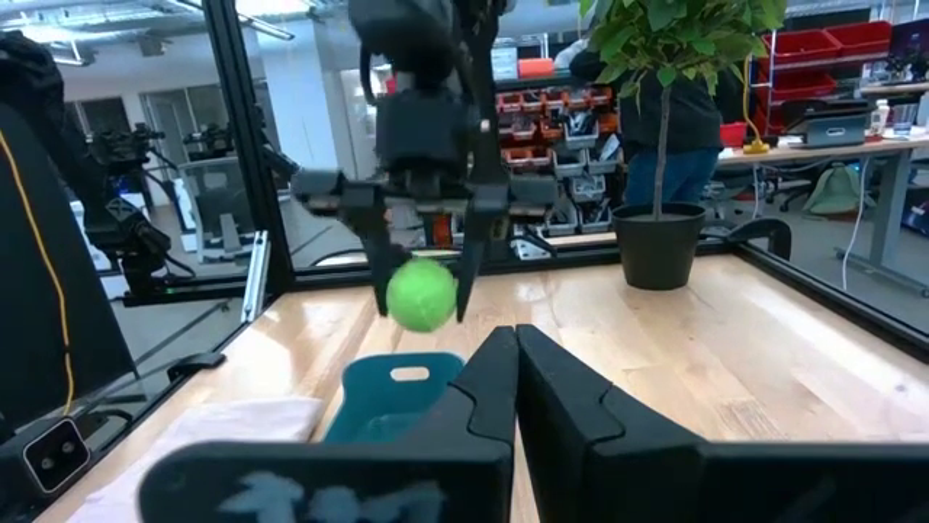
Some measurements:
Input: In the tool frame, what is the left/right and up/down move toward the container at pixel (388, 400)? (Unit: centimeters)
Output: 7.9 cm left / 19.7 cm down.
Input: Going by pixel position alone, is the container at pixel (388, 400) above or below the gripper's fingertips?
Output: Below.
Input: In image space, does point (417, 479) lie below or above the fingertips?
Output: Below.
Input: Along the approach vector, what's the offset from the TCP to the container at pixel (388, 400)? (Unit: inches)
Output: 9.5 in.
